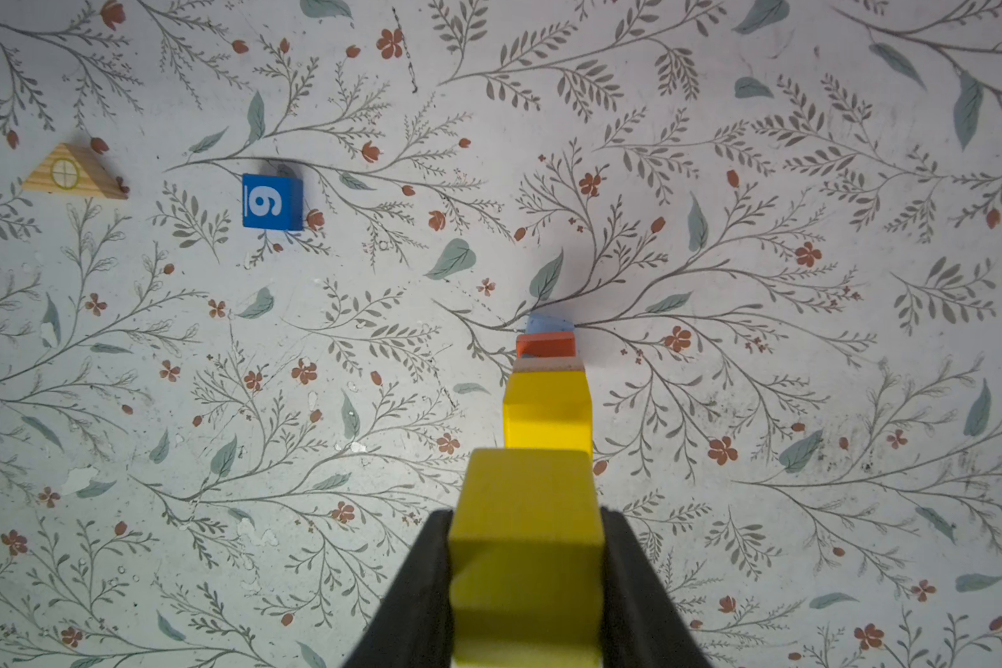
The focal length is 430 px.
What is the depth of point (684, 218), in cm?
26.1
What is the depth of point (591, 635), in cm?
8.0
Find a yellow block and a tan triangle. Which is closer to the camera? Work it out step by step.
Yellow block: at (546, 405), depth ≈ 14.2 cm
Tan triangle: at (71, 171), depth ≈ 25.8 cm
Comparison: 14.2 < 25.8
Answer: yellow block
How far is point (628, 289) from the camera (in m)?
0.268
